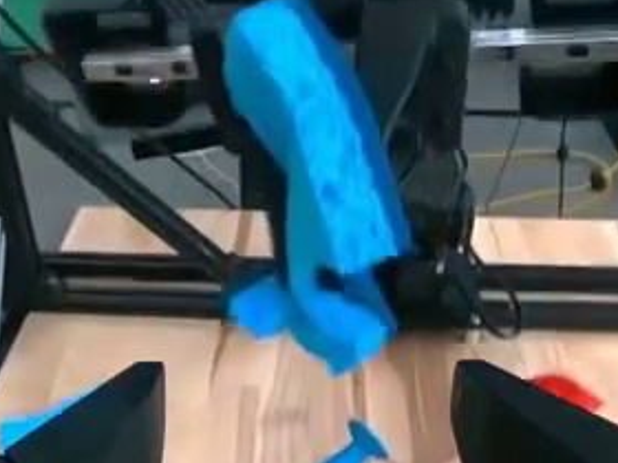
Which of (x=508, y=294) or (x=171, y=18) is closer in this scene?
(x=171, y=18)

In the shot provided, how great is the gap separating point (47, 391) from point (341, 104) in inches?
20.01

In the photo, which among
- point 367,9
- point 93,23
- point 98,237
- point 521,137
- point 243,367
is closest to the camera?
point 367,9

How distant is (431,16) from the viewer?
202 millimetres

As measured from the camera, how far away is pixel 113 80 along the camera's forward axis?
245mm

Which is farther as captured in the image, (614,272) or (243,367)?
(614,272)

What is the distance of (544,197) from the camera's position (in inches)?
98.62

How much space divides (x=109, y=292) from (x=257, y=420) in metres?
0.205

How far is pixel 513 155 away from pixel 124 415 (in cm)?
279.1

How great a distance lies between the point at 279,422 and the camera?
1.841ft

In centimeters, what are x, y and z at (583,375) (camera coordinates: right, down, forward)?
(23.1, 12.3, 61.6)

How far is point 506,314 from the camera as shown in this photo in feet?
2.178

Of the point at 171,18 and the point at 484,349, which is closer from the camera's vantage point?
the point at 171,18

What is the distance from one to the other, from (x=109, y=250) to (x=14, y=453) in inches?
27.11

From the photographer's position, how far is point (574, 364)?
626 mm

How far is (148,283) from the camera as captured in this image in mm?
687

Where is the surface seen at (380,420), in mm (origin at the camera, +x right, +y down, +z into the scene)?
(56, 150, 568)

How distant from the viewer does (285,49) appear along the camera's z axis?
0.505ft

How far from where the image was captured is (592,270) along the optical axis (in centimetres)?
71.8

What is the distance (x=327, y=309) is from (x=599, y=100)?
14.1 cm

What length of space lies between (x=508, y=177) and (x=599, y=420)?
263.5cm

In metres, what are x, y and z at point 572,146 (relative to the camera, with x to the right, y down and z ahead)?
(0.995, -0.320, 2.808)

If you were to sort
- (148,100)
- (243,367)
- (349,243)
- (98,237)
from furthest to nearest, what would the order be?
1. (98,237)
2. (243,367)
3. (148,100)
4. (349,243)
